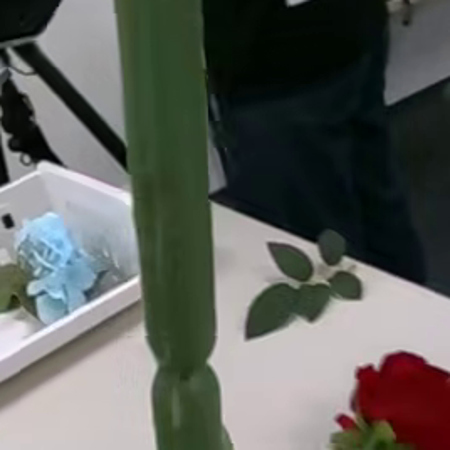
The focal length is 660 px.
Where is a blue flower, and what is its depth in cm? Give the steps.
Pixel: (61, 274)
Edge pixels: (30, 277), (82, 251)
Span in pixels = sqrt((82 - 30)**2 + (277 - 251)**2) = 58 px
True span ~ 6.7 cm
Distance = focal length * true span / span in pixels = 660 * 6.7 / 58 = 76.2 cm
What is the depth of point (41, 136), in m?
1.183
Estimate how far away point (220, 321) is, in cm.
66.4
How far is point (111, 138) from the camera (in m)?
1.370
